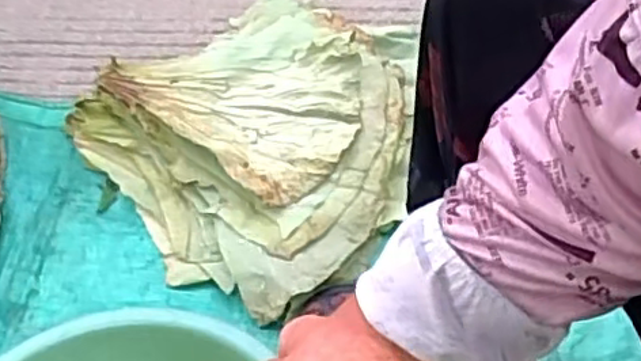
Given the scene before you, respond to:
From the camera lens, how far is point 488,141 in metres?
0.395

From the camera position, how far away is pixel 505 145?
382 mm

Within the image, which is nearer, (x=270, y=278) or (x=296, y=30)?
(x=270, y=278)

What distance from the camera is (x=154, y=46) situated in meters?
1.092

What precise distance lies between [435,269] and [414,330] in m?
0.038

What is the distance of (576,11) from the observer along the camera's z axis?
1.275ft

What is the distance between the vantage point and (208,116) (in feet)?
2.941

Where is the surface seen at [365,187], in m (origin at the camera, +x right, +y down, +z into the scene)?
(0.048, 0.008, 0.853)

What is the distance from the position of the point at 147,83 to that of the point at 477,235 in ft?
1.899

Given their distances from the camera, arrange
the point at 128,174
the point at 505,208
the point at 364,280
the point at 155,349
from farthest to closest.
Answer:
the point at 128,174
the point at 155,349
the point at 364,280
the point at 505,208

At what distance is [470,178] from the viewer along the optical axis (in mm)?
405

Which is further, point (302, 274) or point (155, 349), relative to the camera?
point (302, 274)

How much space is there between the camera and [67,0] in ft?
3.770

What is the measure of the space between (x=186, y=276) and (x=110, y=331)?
150 mm

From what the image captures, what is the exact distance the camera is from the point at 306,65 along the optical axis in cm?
95.1

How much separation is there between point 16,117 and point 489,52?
747 millimetres

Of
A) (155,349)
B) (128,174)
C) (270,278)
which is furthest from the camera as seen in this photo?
(128,174)

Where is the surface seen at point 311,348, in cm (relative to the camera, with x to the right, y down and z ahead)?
(-0.3, 5.4, 25.8)

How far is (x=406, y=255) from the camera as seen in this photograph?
0.419 meters

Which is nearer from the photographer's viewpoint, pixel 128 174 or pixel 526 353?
pixel 526 353

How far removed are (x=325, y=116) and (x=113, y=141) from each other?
0.805 feet

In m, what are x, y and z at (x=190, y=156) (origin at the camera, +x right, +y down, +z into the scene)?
(-0.138, -0.025, 0.858)

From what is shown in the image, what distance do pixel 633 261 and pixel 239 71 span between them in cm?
65.8
